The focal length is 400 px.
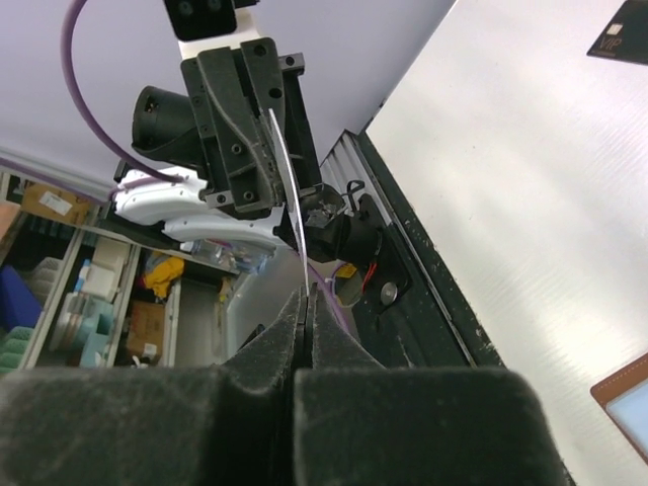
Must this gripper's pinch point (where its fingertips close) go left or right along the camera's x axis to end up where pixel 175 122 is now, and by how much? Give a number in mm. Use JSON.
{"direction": "left", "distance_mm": 116}

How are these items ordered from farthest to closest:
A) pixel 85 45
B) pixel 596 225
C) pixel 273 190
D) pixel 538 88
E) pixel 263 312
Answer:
pixel 263 312, pixel 85 45, pixel 538 88, pixel 596 225, pixel 273 190

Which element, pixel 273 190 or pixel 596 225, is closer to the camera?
pixel 273 190

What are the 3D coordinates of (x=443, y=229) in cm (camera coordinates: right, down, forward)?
(13.9, -1.9, 47.2)

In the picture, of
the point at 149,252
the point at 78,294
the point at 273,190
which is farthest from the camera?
the point at 149,252

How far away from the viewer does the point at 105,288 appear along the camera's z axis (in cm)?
233.9

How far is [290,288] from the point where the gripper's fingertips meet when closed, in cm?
62.1

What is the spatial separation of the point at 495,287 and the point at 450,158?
0.186m

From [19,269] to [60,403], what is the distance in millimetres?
2795

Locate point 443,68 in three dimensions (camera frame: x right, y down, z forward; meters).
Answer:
(0.168, -0.253, 0.564)

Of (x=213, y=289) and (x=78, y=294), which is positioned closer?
(x=78, y=294)

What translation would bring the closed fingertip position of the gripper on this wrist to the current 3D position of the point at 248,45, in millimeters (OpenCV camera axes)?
(-42, -143, 95)

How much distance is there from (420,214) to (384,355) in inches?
7.30

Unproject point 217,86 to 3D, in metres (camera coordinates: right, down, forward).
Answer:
(-0.065, -0.094, 0.235)

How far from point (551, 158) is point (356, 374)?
1.368 feet

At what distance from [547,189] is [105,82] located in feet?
2.122

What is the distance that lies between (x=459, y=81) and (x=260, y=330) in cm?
55.9

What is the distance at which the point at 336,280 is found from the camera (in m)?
0.633

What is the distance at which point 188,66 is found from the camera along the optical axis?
0.252m

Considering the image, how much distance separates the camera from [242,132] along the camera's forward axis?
215 mm

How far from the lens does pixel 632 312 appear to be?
287 millimetres

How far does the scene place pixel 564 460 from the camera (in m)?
0.296

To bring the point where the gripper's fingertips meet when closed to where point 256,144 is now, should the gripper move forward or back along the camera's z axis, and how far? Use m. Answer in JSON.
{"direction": "forward", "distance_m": 0.056}

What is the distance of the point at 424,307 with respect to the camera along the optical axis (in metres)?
0.462

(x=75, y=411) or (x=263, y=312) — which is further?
(x=263, y=312)

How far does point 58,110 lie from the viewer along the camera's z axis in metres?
0.635

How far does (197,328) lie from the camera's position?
2639 mm
